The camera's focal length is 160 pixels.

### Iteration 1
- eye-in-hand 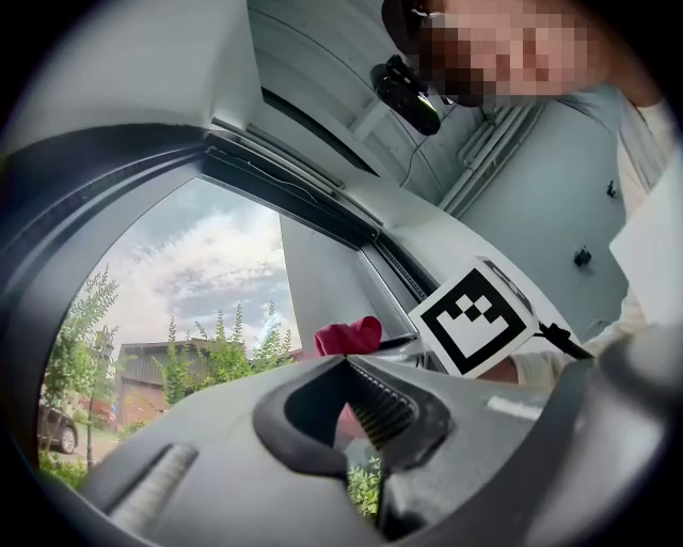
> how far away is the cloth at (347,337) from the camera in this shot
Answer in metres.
0.197 m.

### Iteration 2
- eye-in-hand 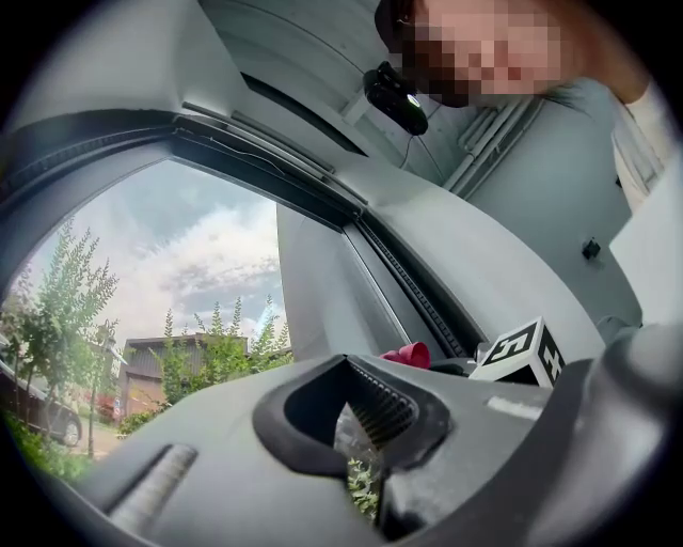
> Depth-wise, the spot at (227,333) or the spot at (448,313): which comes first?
The spot at (448,313).
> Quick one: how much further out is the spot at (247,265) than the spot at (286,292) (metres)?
0.882 m.
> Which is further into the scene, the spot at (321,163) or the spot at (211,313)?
The spot at (211,313).
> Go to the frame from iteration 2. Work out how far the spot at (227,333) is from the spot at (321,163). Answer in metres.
2.365 m.
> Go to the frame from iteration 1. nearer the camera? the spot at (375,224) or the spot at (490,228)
The spot at (375,224).
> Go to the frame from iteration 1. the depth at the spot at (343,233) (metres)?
0.636 m.
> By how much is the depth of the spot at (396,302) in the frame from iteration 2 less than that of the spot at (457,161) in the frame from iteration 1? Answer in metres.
1.251 m.
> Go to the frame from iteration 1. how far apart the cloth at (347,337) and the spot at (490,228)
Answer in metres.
2.264 m.
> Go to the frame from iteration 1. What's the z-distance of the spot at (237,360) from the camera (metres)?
1.697 m.
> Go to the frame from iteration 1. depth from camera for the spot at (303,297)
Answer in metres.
1.184 m.
